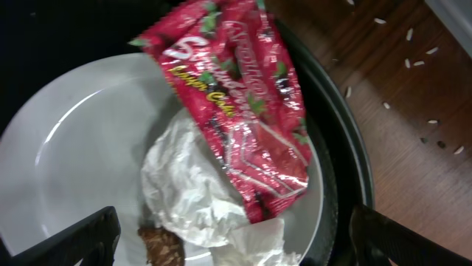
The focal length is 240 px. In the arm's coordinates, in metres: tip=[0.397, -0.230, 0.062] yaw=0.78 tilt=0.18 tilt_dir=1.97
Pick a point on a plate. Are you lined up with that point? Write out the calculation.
Plate: pixel (84, 129)
Spot straight below the gripper: (229, 170)
Offset right in the image ~ -0.084 m
Offset up in the image ~ 0.021 m
Image right, in the arm's axes = (cos(yaw), sin(yaw)) = (cos(0.78), sin(0.78)) = (0.711, 0.703)
Image up, in the arm's axes = (-sin(yaw), cos(yaw)) = (-0.703, 0.711)
Move = offset right * image right + offset up * image up = -0.084 * (0.711, 0.703) + 0.021 * (-0.703, 0.711) = (-0.074, -0.044) m
Goal = tip + move = (0.397, -0.230) + (-0.074, -0.044) = (0.323, -0.274) m
Length of the move = sqrt((-0.074)**2 + (-0.044)**2) = 0.086 m
Lined up (within 0.02 m)? 0.086 >= 0.02, so no
